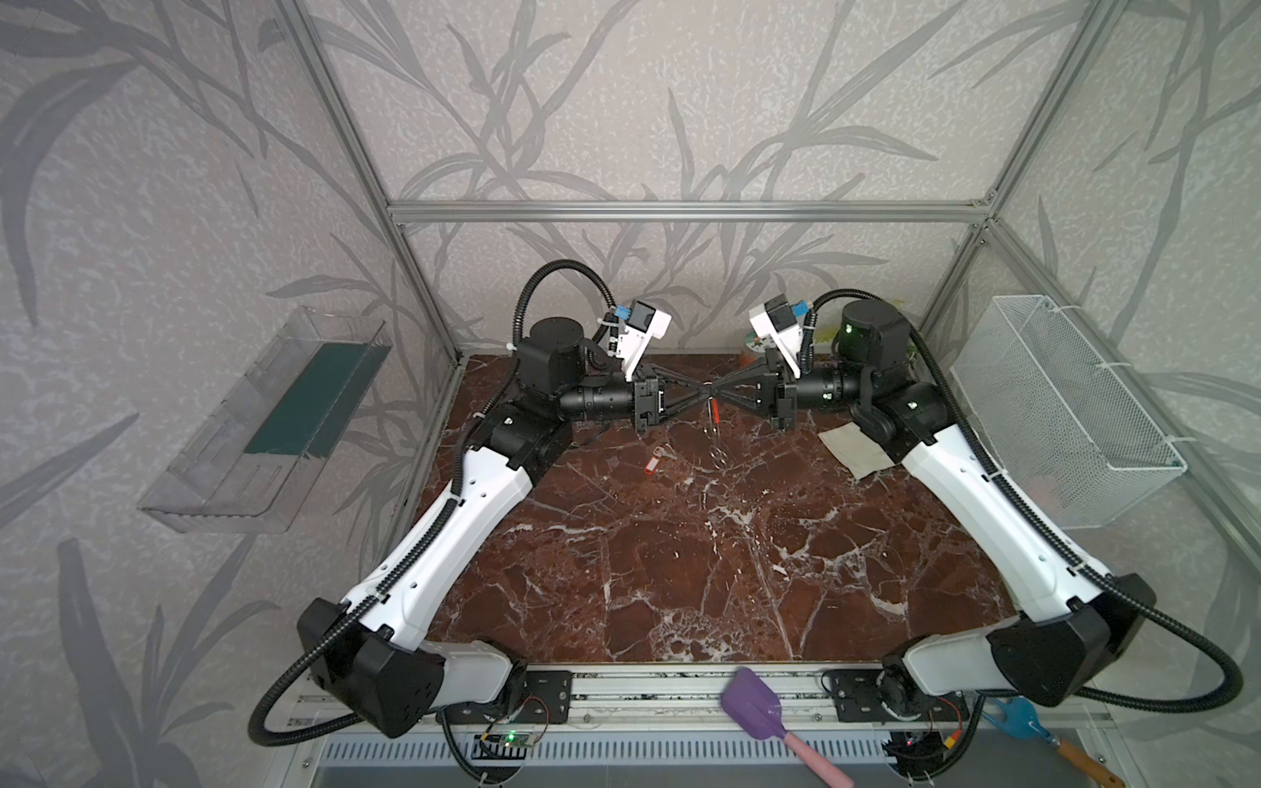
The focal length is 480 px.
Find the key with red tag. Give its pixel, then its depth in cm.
(659, 453), 105.0 cm
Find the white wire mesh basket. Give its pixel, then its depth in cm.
(1086, 447), 63.1 cm
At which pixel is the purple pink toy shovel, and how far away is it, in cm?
(748, 702), 73.6 cm
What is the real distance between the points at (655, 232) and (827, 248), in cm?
38.2
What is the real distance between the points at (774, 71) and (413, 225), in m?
0.76
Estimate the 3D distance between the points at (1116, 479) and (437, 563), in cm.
79.8
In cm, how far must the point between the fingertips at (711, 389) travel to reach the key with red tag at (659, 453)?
46.2
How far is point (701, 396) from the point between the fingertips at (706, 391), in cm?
1.3
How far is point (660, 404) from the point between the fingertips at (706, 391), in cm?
6.4
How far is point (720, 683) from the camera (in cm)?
78.3
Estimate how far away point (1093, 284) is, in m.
0.77
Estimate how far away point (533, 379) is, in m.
0.51
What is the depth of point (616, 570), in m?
0.89
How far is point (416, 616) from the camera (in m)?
0.41
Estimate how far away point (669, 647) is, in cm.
80.1
